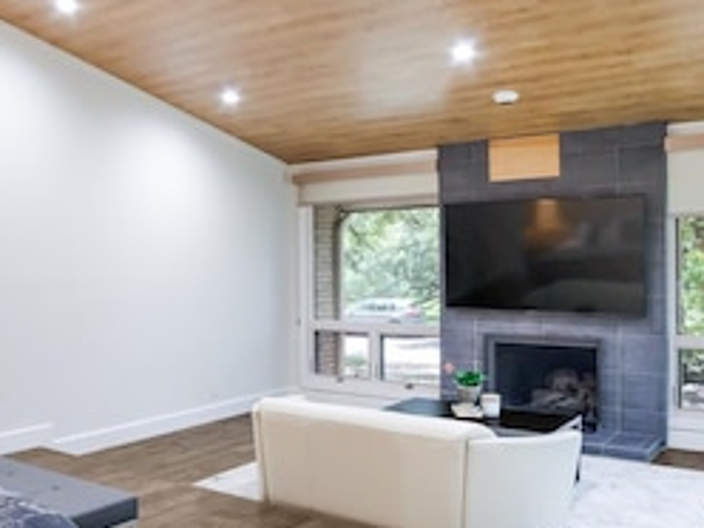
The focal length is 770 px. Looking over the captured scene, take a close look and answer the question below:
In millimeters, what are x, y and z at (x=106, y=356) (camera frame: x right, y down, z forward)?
(-1888, 702, 5625)

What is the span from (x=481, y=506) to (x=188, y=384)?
11.6 feet

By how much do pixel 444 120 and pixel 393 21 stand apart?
178 cm

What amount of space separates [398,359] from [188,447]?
98.3 inches

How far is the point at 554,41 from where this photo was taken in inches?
189

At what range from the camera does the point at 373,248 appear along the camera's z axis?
766 centimetres

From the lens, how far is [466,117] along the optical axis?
6254 mm

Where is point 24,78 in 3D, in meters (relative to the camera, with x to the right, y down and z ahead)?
(-2.27, -1.28, 5.07)

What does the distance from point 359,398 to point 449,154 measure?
244 cm

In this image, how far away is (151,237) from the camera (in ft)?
20.0

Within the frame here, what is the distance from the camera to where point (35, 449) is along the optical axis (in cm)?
501

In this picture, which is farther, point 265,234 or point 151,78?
point 265,234

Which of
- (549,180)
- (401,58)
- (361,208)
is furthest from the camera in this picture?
(361,208)

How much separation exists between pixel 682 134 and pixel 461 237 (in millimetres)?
1765

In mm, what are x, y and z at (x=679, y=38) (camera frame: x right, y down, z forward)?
(1786, -1259, 4706)

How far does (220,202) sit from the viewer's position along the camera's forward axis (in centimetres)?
684

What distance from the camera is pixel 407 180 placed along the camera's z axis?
7.21m

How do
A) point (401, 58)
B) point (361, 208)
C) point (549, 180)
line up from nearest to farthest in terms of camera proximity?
point (401, 58) → point (549, 180) → point (361, 208)

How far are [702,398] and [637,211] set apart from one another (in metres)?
1.48

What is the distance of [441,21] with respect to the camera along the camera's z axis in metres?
4.61

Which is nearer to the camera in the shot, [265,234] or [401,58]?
[401,58]

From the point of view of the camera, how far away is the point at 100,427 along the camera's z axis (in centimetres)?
554
